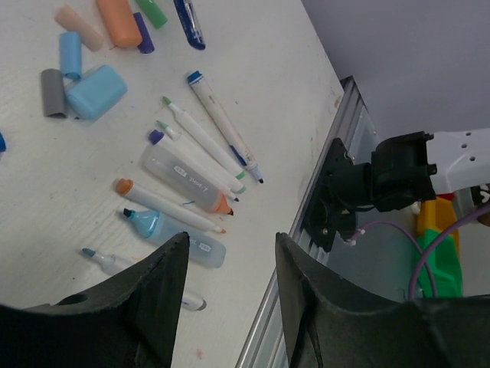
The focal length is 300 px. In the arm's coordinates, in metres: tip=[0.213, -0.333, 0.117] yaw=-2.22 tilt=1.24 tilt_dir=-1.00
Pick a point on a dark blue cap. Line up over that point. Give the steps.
Dark blue cap: at (147, 47)
Spot straight below the gripper: (131, 244)
Offset right in the image ≈ -0.007 m (measured parallel to the ground, though from here the point appears right of the landing spot)
Offset up in the image ≈ 0.163 m
Image right, in the arm's axes = (cos(yaw), sin(yaw)) = (cos(-2.22), sin(-2.22)) = (-0.605, -0.797)
Image up, in the arm's axes = (-sin(yaw), cos(yaw)) = (0.797, -0.605)
Move = offset right · image right + offset up · image up = -0.007 · (-0.605, -0.797) + 0.163 · (0.797, -0.605) = (0.134, -0.093) m
Target = tip + move = (0.213, -0.333) + (0.134, -0.093) = (0.347, -0.426) m
Distance to move = √(0.134² + (-0.093)²) = 0.163 m
Already lined up (within 0.02 m)? 0.163 ≥ 0.02, so no
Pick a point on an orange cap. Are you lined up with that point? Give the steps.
Orange cap: at (125, 184)
Spot straight below the gripper: (131, 244)
Offset right in the image ≈ -0.013 m
Offset up in the image ≈ 0.042 m
Image right, in the arm's axes = (cos(yaw), sin(yaw)) = (cos(-2.22), sin(-2.22)) = (-0.605, -0.797)
Image up, in the arm's axes = (-sin(yaw), cos(yaw)) = (0.797, -0.605)
Move = offset right · image right + offset up · image up = -0.013 · (-0.605, -0.797) + 0.042 · (0.797, -0.605) = (0.041, -0.015) m
Target = tip + move = (0.213, -0.333) + (0.041, -0.015) = (0.254, -0.348) m
Distance to move = √(0.041² + (-0.015)²) = 0.044 m
Lined up (within 0.02 m)? 0.044 ≥ 0.02, so no
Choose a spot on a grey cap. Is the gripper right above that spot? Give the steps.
Grey cap: at (51, 77)
Spot straight below the gripper: (131, 244)
Offset right in the image ≈ -0.069 m
Offset up in the image ≈ 0.103 m
Image right, in the arm's axes = (cos(yaw), sin(yaw)) = (cos(-2.22), sin(-2.22)) = (-0.605, -0.797)
Image up, in the arm's axes = (-sin(yaw), cos(yaw)) = (0.797, -0.605)
Move = offset right · image right + offset up · image up = -0.069 · (-0.605, -0.797) + 0.103 · (0.797, -0.605) = (0.124, -0.007) m
Target = tip + move = (0.213, -0.333) + (0.124, -0.007) = (0.337, -0.340) m
Distance to move = √(0.124² + (-0.007)²) = 0.124 m
Lined up (within 0.02 m)? 0.124 ≥ 0.02, so no
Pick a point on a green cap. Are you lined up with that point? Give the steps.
Green cap: at (157, 18)
Spot straight below the gripper: (131, 244)
Offset right in the image ≈ -0.001 m
Offset up in the image ≈ 0.198 m
Image right, in the arm's axes = (cos(yaw), sin(yaw)) = (cos(-2.22), sin(-2.22)) = (-0.605, -0.797)
Image up, in the arm's axes = (-sin(yaw), cos(yaw)) = (0.797, -0.605)
Move = offset right · image right + offset up · image up = -0.001 · (-0.605, -0.797) + 0.198 · (0.797, -0.605) = (0.158, -0.119) m
Target = tip + move = (0.213, -0.333) + (0.158, -0.119) = (0.371, -0.452) m
Distance to move = √(0.158² + (-0.119)²) = 0.198 m
Lined up (within 0.02 m)? 0.198 ≥ 0.02, so no
